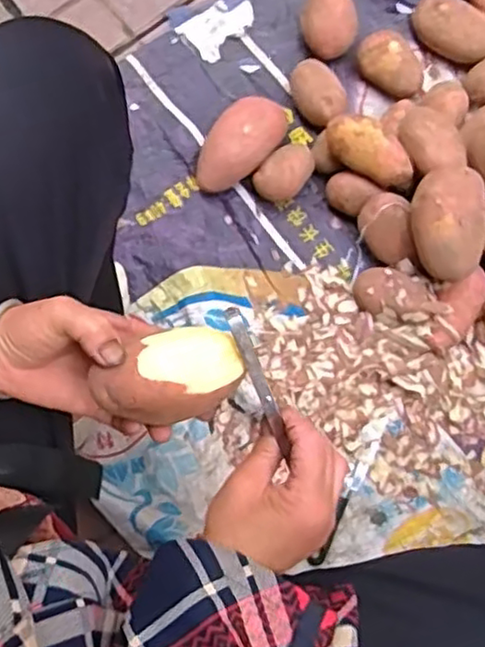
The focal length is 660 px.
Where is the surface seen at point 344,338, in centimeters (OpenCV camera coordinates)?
(12.4, 1.9, 81.9)

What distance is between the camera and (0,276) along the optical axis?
43.6cm

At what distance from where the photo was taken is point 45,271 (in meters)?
0.440

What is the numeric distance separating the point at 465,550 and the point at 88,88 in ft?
1.457

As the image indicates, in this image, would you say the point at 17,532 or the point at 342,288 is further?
the point at 342,288

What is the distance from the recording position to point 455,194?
2.454 ft

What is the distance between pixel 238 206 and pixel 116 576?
0.543 metres

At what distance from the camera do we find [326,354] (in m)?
0.816

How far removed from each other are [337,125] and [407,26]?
9.05 inches

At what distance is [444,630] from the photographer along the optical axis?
0.425 meters

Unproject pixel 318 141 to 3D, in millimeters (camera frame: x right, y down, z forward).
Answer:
(96, -232, 855)

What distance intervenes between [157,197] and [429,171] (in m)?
0.339

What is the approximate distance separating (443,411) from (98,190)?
1.706ft

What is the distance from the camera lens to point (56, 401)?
1.510ft

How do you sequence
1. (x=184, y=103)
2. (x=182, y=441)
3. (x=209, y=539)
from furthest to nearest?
(x=184, y=103)
(x=182, y=441)
(x=209, y=539)

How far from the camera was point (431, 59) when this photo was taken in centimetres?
90.6

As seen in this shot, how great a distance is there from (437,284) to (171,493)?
1.324 feet

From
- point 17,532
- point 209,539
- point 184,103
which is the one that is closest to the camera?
point 17,532

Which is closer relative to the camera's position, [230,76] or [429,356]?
[429,356]

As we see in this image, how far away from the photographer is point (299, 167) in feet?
2.712

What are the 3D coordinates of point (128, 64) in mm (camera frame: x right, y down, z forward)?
(-156, -353, 901)

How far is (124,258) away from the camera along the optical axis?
0.843 metres

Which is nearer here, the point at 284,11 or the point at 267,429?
the point at 267,429
